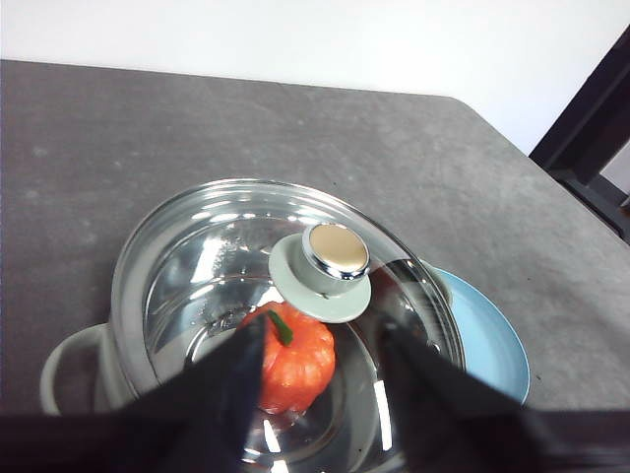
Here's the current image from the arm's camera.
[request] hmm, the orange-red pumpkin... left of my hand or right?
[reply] Left.
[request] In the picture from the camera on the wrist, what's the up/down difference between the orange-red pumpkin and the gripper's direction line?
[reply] It's 11.8 cm down.
